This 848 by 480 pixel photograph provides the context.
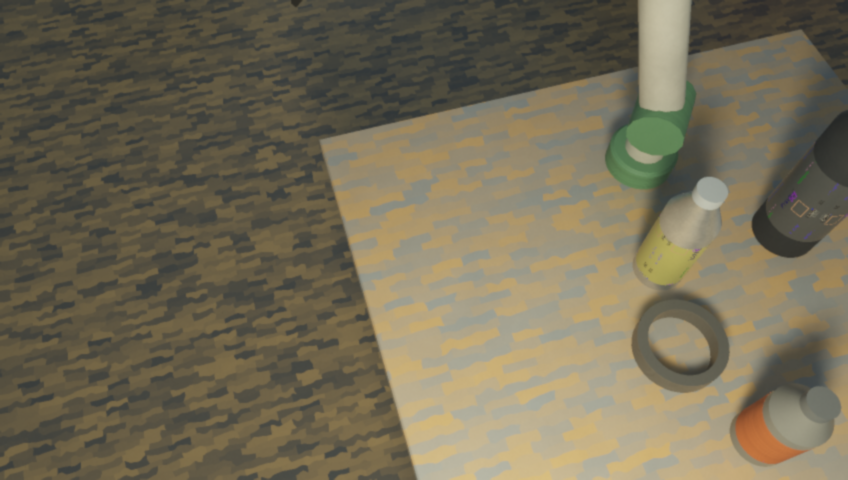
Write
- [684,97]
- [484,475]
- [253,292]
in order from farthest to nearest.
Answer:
[253,292] > [684,97] > [484,475]

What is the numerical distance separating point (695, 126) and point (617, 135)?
132 millimetres

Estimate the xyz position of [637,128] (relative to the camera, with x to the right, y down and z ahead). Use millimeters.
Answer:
(244, -128, 795)

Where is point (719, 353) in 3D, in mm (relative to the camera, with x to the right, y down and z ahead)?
(319, 122, 749)

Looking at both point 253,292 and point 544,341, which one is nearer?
point 544,341

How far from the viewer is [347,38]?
1.854 meters

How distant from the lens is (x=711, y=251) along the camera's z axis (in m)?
0.837

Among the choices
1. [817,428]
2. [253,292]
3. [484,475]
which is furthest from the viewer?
[253,292]

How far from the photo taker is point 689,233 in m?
0.703

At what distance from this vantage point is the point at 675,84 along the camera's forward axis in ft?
2.439

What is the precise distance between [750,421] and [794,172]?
27.7cm

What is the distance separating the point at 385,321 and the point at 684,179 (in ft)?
1.394

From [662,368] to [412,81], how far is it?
47.74 inches

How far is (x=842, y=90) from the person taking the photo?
0.965 m

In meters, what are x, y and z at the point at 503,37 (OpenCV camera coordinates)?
(0.214, -0.544, 1.867)

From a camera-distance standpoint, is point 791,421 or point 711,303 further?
point 711,303

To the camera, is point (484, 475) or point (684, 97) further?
point (684, 97)

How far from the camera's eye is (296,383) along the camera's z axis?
1.397 m

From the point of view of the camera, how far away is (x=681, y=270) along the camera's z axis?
765 mm

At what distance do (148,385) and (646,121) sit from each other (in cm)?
109.2

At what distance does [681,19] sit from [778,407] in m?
0.380

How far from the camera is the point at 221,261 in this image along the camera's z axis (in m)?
1.526

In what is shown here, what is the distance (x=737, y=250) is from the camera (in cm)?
83.9
